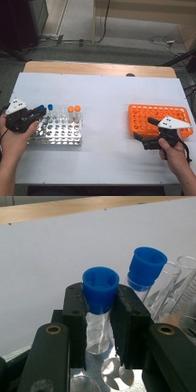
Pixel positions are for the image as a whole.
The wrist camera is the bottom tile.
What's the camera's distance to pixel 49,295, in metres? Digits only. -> 0.235
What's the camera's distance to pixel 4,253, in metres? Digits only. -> 0.269
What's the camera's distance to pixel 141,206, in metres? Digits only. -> 0.463
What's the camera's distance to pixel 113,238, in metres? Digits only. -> 0.349
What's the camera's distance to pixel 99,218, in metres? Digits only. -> 0.392
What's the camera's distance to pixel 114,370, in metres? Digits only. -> 0.097
